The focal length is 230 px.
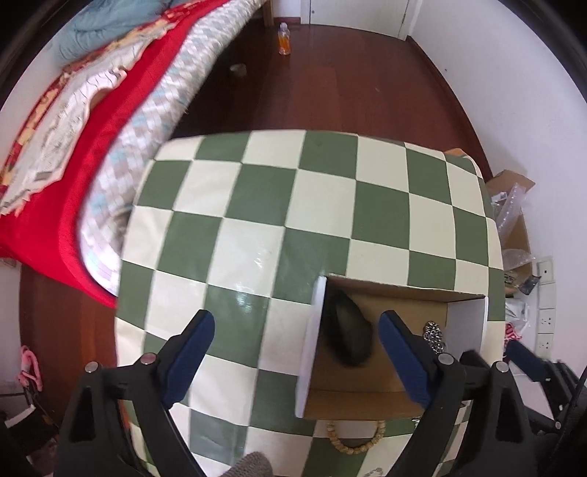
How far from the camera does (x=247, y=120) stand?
0.839 meters

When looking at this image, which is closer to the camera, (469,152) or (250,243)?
(250,243)

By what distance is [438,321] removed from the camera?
0.725 feet

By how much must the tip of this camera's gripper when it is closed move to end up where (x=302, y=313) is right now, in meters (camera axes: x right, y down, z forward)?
(0.008, 0.034, 0.098)

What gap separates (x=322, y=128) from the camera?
32.43 inches

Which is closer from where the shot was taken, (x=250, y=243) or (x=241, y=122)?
(x=250, y=243)

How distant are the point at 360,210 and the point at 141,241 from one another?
0.926 feet

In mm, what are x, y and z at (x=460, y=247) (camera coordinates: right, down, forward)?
(225, -1, 245)

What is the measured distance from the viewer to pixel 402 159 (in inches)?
10.92

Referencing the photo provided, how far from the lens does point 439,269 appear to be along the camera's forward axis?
23.9 cm

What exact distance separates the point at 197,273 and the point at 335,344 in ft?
0.560

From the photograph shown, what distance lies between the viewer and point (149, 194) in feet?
0.868

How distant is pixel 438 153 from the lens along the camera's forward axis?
0.283 m

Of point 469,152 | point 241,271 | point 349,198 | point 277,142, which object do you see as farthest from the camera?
point 469,152

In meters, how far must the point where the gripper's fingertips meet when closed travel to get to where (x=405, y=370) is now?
0.074

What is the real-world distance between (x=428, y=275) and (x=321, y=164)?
0.192 m

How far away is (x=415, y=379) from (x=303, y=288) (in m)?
0.172

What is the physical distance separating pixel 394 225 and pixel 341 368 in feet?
0.575

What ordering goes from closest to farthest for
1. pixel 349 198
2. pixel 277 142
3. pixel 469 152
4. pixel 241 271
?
1. pixel 241 271
2. pixel 349 198
3. pixel 277 142
4. pixel 469 152

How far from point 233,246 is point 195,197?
87mm

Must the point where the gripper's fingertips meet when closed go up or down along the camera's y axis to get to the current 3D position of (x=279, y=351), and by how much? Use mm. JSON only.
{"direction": "down", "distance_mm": 73}

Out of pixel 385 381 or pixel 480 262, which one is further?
pixel 480 262

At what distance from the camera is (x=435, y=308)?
0.225 m

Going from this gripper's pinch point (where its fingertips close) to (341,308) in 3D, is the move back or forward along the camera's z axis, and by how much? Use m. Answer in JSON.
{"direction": "forward", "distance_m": 0.083}

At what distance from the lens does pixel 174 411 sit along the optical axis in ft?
0.638

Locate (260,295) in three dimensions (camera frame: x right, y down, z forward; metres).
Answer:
(-0.037, 0.050, 0.233)

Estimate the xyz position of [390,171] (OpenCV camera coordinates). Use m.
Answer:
(0.129, -0.104, 0.271)
